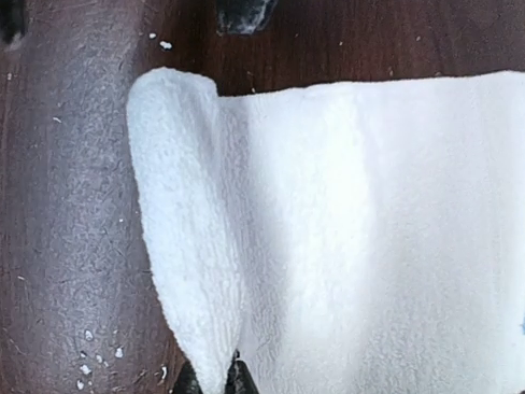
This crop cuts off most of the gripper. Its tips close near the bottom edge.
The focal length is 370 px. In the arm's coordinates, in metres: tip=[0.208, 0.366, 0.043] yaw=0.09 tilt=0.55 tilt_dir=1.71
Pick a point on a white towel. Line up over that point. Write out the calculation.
White towel: pixel (346, 231)
Where the gripper would land: (215, 376)
Offset right in the image ≈ 0.045 m
Offset up in the image ≈ 0.039 m
Image right, in the arm's axes = (cos(yaw), sin(yaw)) = (cos(0.09), sin(0.09)) = (0.996, 0.090)
Image up, in the arm's axes = (-sin(yaw), cos(yaw)) = (-0.090, 0.996)
Move = offset right · image right + offset up · image up = 0.045 · (0.996, 0.090) + 0.039 · (-0.090, 0.996) = (0.041, 0.043) m
Goal = tip + move = (0.208, 0.366) + (0.041, 0.043) = (0.249, 0.409) m
Length of the move = √(0.041² + 0.043²) = 0.059 m
Lined up before the move (within 0.02 m)? 0.059 ≥ 0.02, so no
